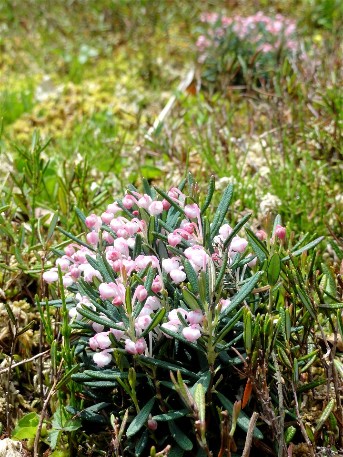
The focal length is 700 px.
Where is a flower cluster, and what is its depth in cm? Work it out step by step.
Position in the image: (146, 271)
Edges: (71, 317), (281, 227)
Size in pixels = sqrt((281 - 71)**2 + (317 - 227)**2) = 228 px
Real size ~ 12.5 cm
Depth = focal length * real size / size in pixels = 700 * 12.5 / 228 = 38.4 cm
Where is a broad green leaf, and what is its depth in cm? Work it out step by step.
Position in the image: (166, 365)
Edges: (138, 357), (199, 376)
Size in pixels = sqrt((199 - 138)**2 + (376 - 357)**2) = 64 px
Real size ~ 3.3 cm
Depth = focal length * real size / size in pixels = 700 * 3.3 / 64 = 36.1 cm
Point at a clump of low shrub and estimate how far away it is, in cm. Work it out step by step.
Position in the image: (247, 47)
Edges: (199, 52), (302, 42)
Size in pixels = sqrt((302 - 199)**2 + (52 - 42)**2) = 103 px
Real size ~ 14.3 cm
Depth = focal length * real size / size in pixels = 700 * 14.3 / 103 = 97.2 cm
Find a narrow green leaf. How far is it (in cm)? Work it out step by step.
Position in the image: (222, 209)
Edges: (212, 238), (231, 183)
Size in pixels = sqrt((231 - 212)**2 + (238 - 183)**2) = 58 px
Real size ~ 3.4 cm
Depth = focal length * real size / size in pixels = 700 * 3.4 / 58 = 41.0 cm
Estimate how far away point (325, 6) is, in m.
1.151
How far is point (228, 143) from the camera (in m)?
0.701
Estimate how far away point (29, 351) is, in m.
0.467
